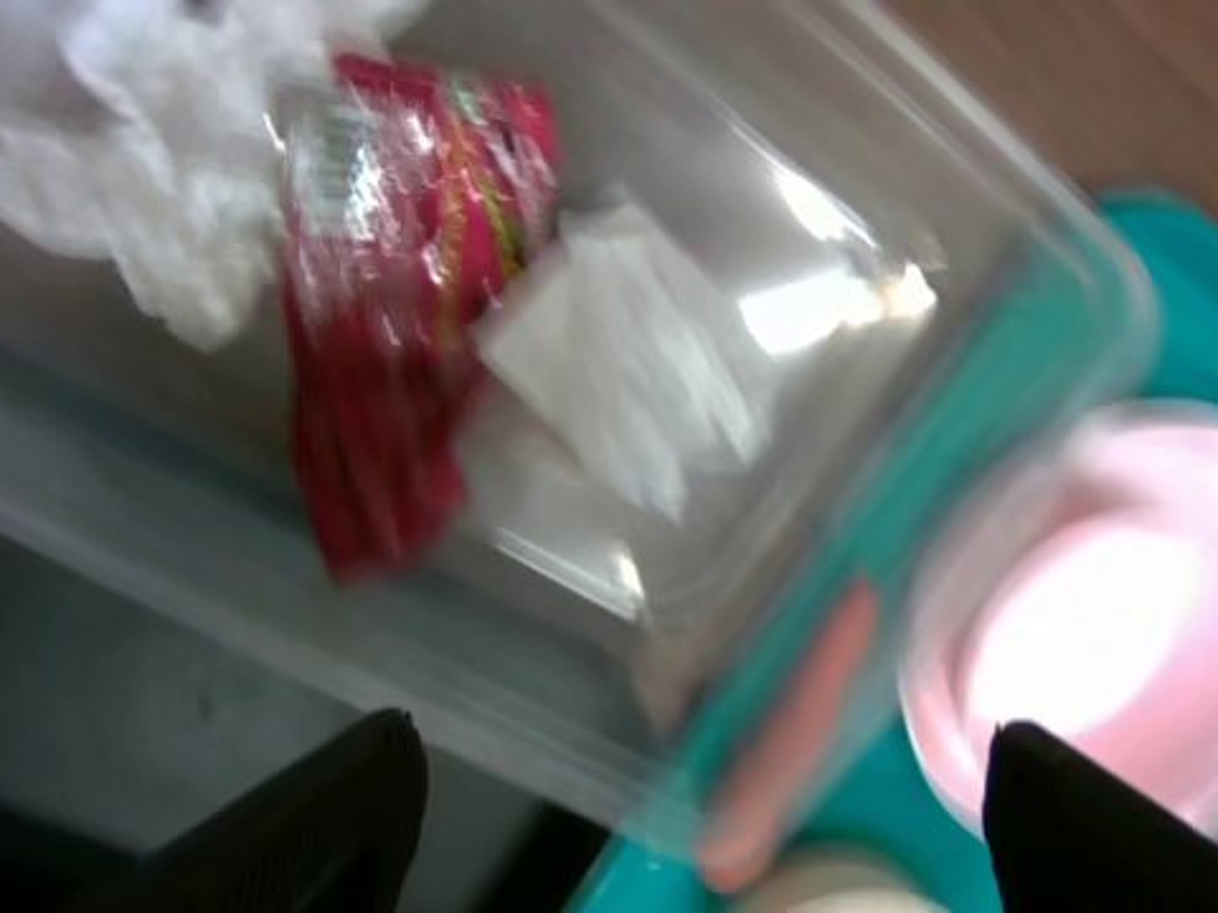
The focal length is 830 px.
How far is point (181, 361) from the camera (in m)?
0.253
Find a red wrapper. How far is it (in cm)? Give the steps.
Location: (427, 153)
Edge pixels: (351, 576), (436, 73)
Size in the image = sqrt((436 - 351)**2 + (576 - 73)**2) = 510 px
True size ~ 13.3 cm
Distance = focal length * true size / size in the image = 830 * 13.3 / 510 = 21.6 cm
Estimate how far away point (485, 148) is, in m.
0.220
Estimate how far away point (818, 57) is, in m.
0.260
